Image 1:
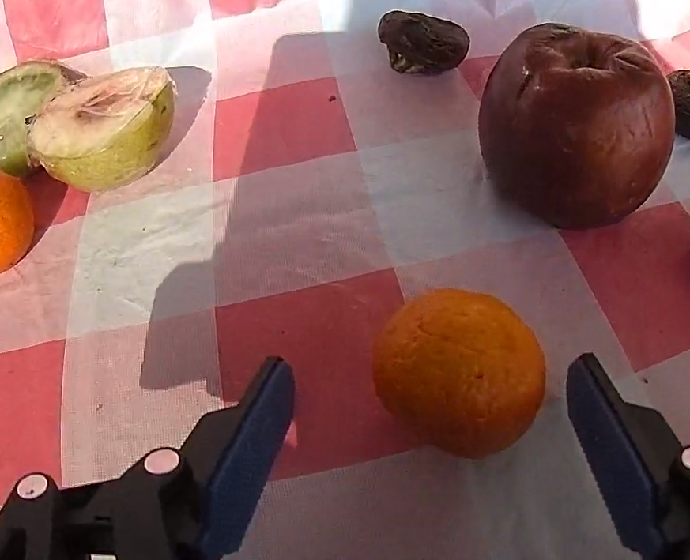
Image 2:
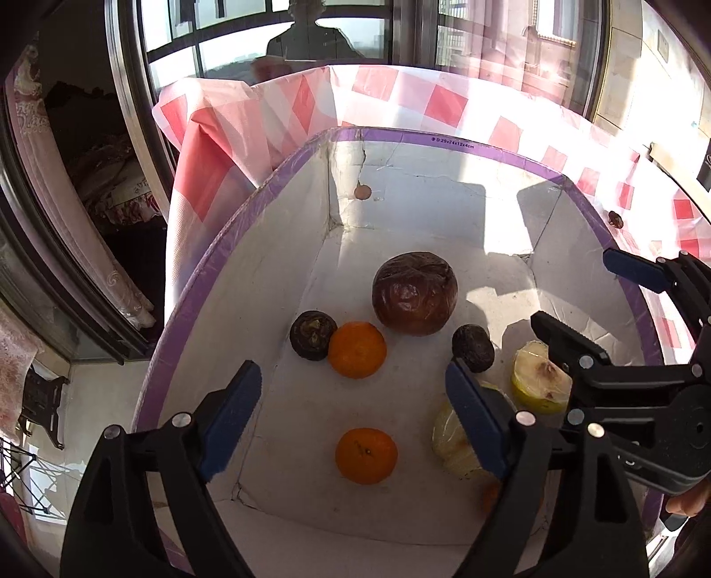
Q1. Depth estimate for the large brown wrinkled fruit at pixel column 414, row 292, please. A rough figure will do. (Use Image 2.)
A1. Roughly 187 millimeters.

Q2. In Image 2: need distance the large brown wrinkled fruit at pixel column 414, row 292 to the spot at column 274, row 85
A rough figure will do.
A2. They're about 216 millimeters apart.

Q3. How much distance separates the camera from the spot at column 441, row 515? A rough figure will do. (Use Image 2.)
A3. Depth: 137 millimeters.

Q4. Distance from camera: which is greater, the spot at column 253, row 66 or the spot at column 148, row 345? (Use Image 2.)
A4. Probably the spot at column 148, row 345.

